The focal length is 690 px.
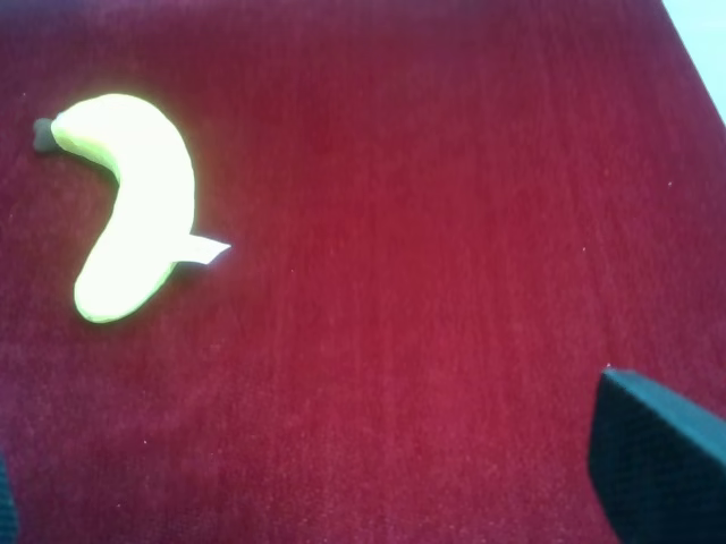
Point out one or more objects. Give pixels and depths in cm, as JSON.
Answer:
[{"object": "banana", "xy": [132, 215], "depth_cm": 41.3}]

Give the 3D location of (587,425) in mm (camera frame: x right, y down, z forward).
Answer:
(118, 76, 382)

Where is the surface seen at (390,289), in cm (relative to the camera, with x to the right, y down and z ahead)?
(1.3, 0.2, 43.0)

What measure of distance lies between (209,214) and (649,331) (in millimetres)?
285

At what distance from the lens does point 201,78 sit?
53.7 centimetres

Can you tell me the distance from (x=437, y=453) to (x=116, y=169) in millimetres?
270

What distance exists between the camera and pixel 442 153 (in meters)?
0.493

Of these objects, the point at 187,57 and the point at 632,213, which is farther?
the point at 187,57

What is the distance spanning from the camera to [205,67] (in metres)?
0.544

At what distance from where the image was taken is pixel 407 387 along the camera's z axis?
0.394m

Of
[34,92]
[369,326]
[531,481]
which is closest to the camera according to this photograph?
[531,481]

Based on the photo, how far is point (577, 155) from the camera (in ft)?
1.616

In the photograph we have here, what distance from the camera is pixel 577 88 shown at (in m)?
0.531

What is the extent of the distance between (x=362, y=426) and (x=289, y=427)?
40 mm

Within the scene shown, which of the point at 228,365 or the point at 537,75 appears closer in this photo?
the point at 228,365

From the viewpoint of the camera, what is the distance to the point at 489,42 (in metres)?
0.562

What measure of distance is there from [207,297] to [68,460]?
0.118 meters

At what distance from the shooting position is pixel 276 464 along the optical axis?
0.369 metres
